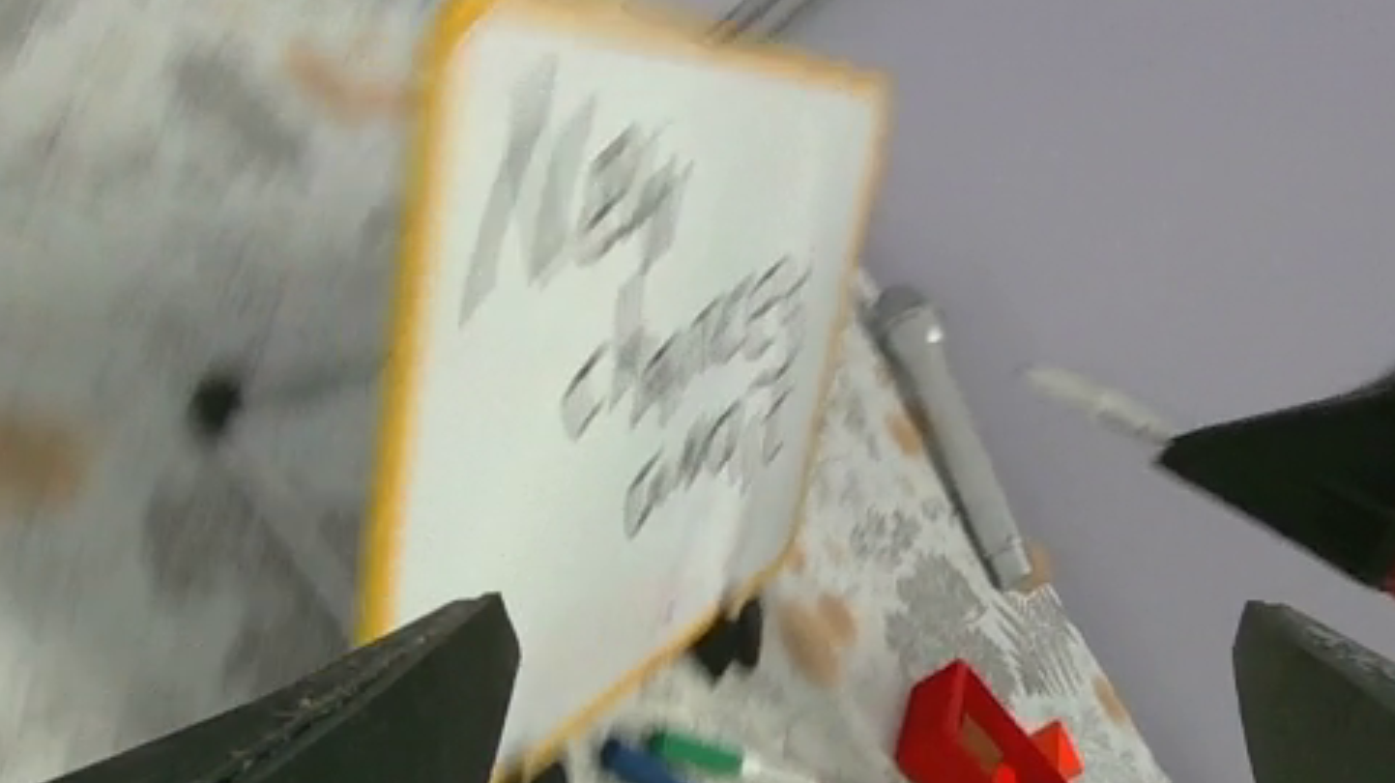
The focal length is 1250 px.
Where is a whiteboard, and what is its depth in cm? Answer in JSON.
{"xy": [648, 158], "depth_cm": 33.0}
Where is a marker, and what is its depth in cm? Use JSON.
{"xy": [633, 767], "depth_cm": 42.0}
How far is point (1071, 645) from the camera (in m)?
0.876
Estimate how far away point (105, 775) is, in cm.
8.9
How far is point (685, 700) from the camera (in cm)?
48.0
